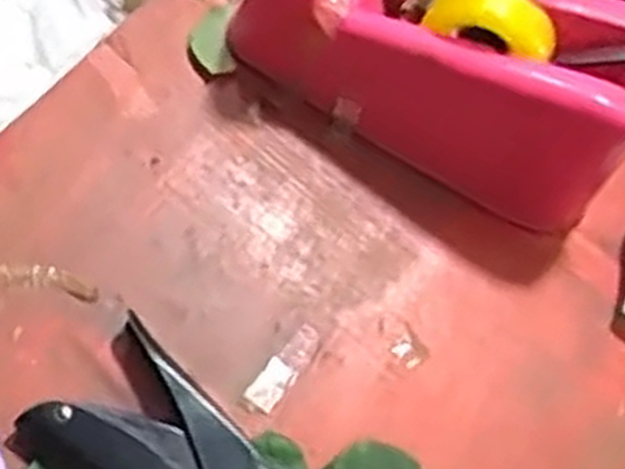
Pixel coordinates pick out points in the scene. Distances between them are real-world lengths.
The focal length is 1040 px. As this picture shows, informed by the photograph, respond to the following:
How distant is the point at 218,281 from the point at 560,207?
176mm

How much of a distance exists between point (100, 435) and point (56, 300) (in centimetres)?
7.5

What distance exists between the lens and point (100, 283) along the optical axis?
499 mm

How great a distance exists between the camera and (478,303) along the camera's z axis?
53.8 centimetres

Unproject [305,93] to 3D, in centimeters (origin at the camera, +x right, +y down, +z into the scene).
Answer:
(-0.4, -7.5, 55.5)

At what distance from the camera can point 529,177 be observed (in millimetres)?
529

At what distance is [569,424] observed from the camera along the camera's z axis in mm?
521

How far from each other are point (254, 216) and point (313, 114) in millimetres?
68

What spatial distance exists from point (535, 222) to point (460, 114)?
0.253 feet

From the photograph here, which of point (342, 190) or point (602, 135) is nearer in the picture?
point (602, 135)

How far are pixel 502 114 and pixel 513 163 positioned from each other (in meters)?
0.033

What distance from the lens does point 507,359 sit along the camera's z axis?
526mm

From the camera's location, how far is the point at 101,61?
54.7cm

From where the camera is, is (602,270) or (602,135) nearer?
(602,135)

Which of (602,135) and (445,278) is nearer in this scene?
(602,135)

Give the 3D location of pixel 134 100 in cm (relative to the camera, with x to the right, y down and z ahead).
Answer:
(-9.4, -7.1, 54.4)

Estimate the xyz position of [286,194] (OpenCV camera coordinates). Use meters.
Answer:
(-0.014, -0.020, 0.539)

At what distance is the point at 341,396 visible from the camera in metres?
0.508

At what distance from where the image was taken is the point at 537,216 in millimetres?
548

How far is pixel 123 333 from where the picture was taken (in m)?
0.490

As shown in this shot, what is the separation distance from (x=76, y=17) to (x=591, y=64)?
2.549ft
